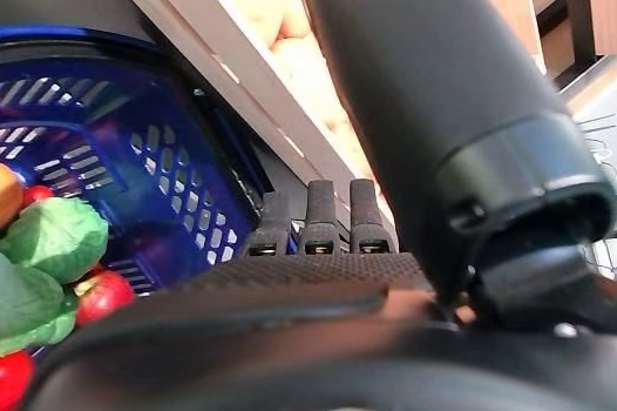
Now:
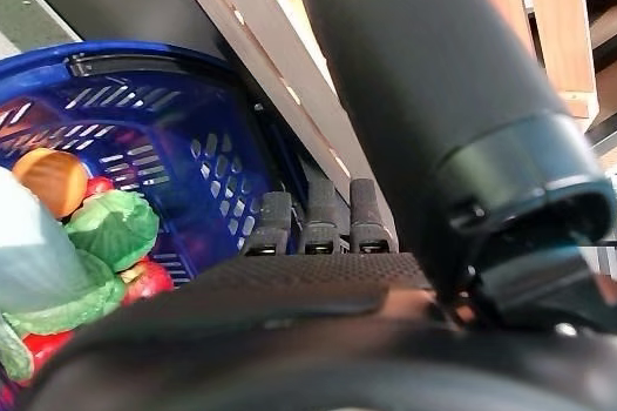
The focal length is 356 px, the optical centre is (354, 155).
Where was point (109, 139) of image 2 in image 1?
[41, 142]
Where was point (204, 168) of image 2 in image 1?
[149, 164]
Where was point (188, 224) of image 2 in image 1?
[141, 227]
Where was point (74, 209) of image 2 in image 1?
[9, 222]
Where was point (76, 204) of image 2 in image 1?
[12, 217]
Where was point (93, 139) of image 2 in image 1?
[22, 144]
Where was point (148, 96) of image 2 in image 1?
[74, 89]
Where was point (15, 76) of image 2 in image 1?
out of view
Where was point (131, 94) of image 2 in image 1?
[54, 87]
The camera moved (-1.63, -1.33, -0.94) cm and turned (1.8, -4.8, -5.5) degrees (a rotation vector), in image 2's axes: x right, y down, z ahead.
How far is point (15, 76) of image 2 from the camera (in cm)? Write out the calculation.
Match in image 1: out of view, so can't triangulate
Depth ≈ 22.6 cm
